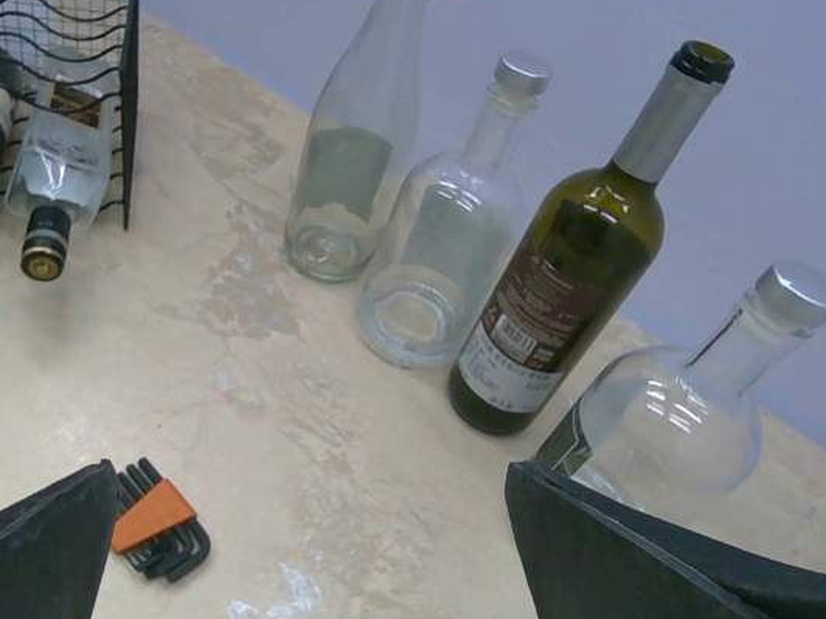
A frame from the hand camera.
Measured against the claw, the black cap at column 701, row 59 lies right.
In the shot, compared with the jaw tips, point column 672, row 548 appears lower.
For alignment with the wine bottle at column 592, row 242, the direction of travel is right.
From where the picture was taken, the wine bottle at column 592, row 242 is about 38.4 cm away.
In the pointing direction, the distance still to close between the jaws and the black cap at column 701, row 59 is 23.5 cm.
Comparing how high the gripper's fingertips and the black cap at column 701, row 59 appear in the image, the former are lower.
